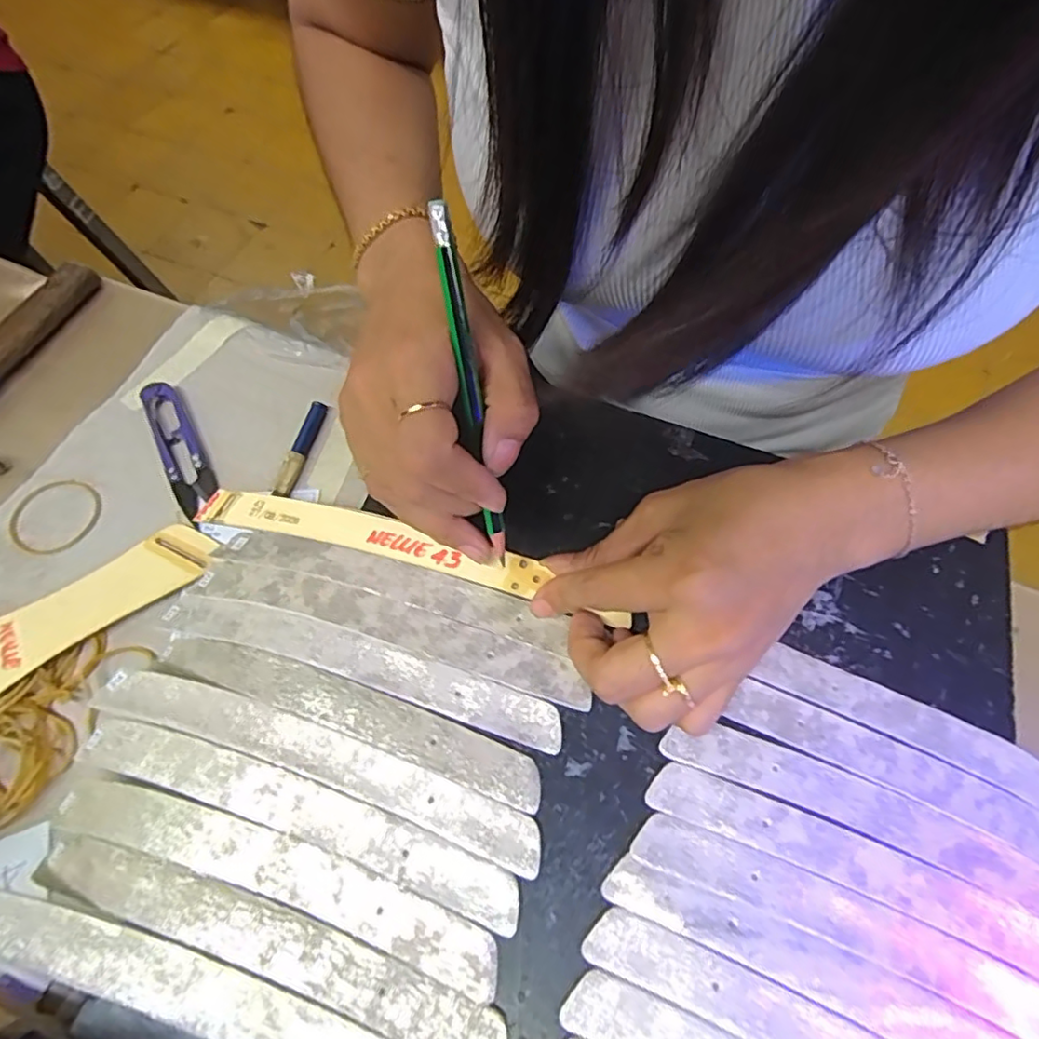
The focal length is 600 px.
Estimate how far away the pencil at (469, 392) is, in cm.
23.7
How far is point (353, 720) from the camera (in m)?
0.243
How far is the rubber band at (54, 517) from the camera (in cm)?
32.8
